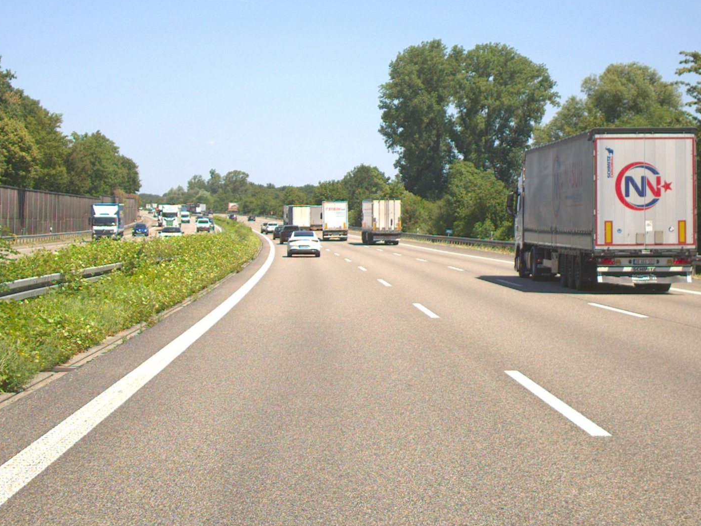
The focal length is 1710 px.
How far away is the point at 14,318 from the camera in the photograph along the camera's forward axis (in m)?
21.1

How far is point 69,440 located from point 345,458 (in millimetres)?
2219

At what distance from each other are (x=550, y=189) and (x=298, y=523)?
4407 centimetres

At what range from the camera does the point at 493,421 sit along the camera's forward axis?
14.2 meters

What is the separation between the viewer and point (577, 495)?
10.0 metres

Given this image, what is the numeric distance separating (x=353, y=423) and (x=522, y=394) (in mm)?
2914

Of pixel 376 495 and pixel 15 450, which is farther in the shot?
pixel 15 450

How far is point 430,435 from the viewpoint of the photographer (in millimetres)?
12934

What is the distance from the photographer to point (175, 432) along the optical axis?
13.1m

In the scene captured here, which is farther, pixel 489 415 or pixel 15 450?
pixel 489 415

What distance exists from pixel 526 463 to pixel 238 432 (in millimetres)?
2715

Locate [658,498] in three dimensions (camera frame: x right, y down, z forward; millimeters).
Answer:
(1794, 1361, 9963)

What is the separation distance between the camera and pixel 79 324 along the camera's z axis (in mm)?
21896

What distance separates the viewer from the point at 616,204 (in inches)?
1598

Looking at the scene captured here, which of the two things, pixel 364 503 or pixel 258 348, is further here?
pixel 258 348

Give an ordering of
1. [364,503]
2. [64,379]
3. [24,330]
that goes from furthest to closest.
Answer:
[24,330]
[64,379]
[364,503]

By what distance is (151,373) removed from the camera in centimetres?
1865

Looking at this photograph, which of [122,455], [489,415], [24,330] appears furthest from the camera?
[24,330]

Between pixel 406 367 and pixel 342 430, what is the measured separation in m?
6.17

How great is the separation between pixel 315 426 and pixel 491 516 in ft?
14.5

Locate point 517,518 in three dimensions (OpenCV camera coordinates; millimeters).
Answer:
(903, 1377, 9270)

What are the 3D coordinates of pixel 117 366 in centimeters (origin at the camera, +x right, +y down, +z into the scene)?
(-268, 118, 1962)

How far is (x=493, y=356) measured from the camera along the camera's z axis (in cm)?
2116
